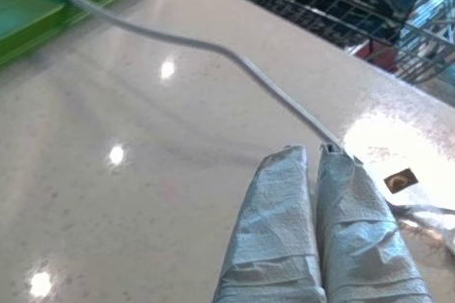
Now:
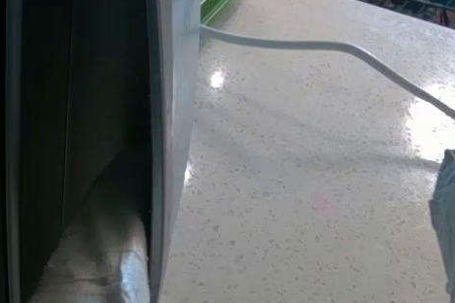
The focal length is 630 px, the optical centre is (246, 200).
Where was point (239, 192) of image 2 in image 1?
[89, 167]
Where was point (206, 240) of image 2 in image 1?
[41, 205]
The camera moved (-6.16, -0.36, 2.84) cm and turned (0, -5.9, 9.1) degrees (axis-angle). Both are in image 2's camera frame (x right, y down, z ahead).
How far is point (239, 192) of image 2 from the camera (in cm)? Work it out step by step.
Same point in image 1: (89, 167)
Lens distortion: small
Without the rotation = (89, 167) rotated by (0, 5.9, -9.1) degrees = (153, 187)
Disparity in x = 153 - 239 = -86 px
Pixels from centre = 153 - 246 = -93 px
Depth = (focal length * move right - pixels from centre * move ahead) / disparity = (630 * (-6.16) - (-93) * 2.84) / (-86) = (-3880.8 - (-264.12)) / (-86) = -3616.68 / (-86) = 42.1 cm
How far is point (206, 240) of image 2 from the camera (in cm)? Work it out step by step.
Same point in image 1: (41, 205)
Lens distortion: small
Without the rotation = (41, 205) rotated by (0, 5.9, -9.1) degrees = (114, 231)
Disparity in x = 114 - 206 = -92 px
Pixels from centre = 114 - 246 = -132 px
Depth = (focal length * move right - pixels from centre * move ahead) / disparity = (630 * (-6.16) - (-132) * 2.84) / (-92) = (-3880.8 - (-374.88)) / (-92) = -3505.92 / (-92) = 38.1 cm
